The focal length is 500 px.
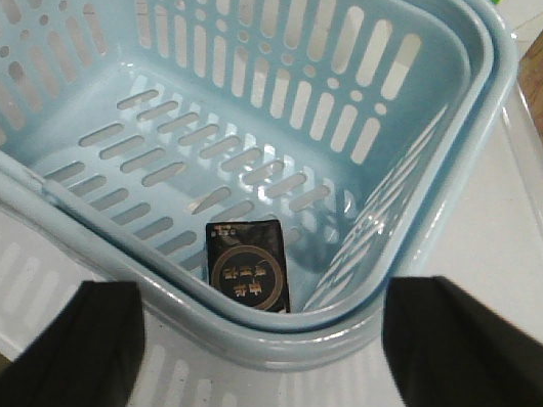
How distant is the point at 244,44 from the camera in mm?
372

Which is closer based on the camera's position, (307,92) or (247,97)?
(307,92)

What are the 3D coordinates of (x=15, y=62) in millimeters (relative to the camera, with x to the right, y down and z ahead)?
(-181, -100, 350)

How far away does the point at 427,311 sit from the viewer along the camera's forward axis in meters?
0.100

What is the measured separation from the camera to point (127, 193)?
1.298 ft

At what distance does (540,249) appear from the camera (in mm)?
418

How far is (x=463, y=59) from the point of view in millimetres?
271

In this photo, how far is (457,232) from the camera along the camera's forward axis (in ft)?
1.371

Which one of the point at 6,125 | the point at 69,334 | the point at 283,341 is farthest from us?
the point at 6,125

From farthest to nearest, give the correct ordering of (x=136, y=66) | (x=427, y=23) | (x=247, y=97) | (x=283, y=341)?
(x=136, y=66) > (x=247, y=97) > (x=427, y=23) > (x=283, y=341)

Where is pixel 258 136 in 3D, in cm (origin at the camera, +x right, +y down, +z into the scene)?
(-1.1, -5.8, 43.2)

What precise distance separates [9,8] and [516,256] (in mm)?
414

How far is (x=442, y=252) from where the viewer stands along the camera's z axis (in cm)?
40.8

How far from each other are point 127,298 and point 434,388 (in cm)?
5.9

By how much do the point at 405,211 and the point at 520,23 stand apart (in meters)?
0.421

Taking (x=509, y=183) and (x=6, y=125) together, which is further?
(x=509, y=183)

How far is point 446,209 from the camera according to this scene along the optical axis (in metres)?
0.210

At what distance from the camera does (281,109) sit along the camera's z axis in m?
0.408

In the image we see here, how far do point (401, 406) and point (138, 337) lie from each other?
292 millimetres

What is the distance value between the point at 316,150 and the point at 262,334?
262 millimetres

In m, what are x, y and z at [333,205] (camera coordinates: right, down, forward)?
(0.050, 0.001, 0.413)

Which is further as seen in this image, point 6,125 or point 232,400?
point 6,125

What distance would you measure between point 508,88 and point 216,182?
9.12 inches
